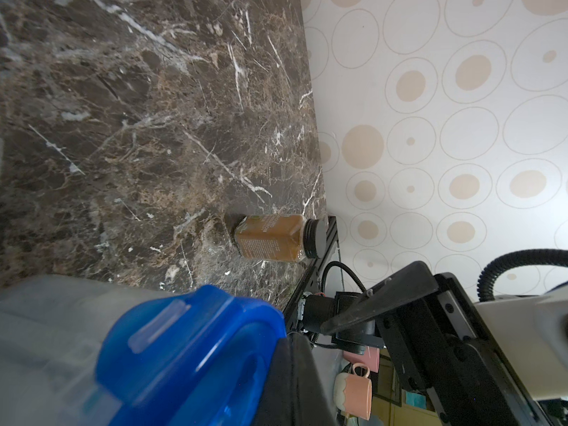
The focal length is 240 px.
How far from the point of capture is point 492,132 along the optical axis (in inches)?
19.41

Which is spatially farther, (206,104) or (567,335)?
(206,104)

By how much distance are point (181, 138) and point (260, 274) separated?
0.203m

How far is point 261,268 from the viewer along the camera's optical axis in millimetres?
353

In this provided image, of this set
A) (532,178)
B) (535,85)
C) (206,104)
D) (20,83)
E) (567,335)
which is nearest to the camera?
(567,335)

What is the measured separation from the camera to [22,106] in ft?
0.450

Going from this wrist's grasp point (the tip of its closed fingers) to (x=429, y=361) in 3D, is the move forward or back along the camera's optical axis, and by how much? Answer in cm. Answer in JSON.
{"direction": "forward", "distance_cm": 7.2}

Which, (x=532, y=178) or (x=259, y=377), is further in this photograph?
(x=532, y=178)

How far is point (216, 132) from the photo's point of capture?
0.897 ft

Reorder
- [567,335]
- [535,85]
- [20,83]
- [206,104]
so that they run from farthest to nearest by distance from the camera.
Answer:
[535,85], [206,104], [20,83], [567,335]

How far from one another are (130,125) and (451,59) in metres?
0.592

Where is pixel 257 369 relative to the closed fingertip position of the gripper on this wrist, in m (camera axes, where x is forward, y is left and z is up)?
(0.004, 0.013, -0.011)

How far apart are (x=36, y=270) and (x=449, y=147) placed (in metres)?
0.675

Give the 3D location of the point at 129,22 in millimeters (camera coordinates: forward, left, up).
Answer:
(189, 120, 140)

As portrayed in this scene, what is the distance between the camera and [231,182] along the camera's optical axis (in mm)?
296

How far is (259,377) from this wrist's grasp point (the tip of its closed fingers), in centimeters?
2.0

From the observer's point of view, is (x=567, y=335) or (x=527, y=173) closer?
(x=567, y=335)

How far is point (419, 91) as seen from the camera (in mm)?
519

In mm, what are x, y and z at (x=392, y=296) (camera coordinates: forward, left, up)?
(150, -69, -50)

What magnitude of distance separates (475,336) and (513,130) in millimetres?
532

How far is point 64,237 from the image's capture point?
15.3 centimetres

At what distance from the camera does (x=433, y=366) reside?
0.165m

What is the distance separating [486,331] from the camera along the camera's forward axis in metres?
0.150

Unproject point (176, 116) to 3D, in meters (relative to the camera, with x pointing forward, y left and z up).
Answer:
(0.226, 0.100, 0.084)

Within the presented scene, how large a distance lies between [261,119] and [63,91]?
0.777 feet

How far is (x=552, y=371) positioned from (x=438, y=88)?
541 mm

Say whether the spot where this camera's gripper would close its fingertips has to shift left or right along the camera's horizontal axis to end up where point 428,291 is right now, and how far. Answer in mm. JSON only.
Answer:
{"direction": "right", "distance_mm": 91}
